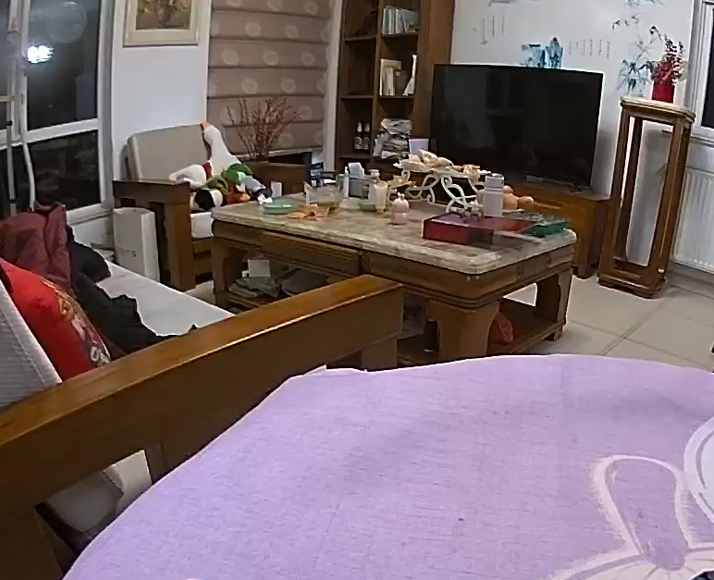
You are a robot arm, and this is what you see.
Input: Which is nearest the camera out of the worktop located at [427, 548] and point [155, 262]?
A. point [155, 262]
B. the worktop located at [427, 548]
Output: B
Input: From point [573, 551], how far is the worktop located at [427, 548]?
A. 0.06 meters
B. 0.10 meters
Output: A
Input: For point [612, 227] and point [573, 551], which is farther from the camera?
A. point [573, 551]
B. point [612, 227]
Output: B
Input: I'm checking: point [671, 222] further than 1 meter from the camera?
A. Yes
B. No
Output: A
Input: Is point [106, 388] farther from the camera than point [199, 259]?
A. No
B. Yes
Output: A
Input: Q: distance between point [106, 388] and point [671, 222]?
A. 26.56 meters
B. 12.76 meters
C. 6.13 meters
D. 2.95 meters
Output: D
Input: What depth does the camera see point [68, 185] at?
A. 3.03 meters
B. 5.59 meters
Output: A
